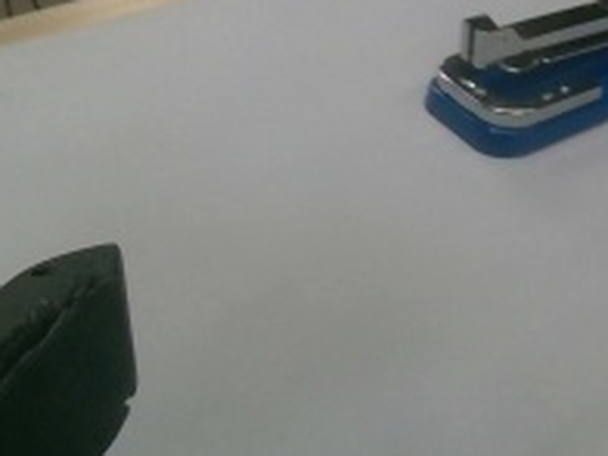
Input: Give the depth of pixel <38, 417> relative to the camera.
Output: Around 7.1 centimeters
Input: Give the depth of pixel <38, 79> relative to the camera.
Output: Around 32.9 centimeters
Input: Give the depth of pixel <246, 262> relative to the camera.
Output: Around 21.5 centimeters
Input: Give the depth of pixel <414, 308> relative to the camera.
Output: Around 19.1 centimeters
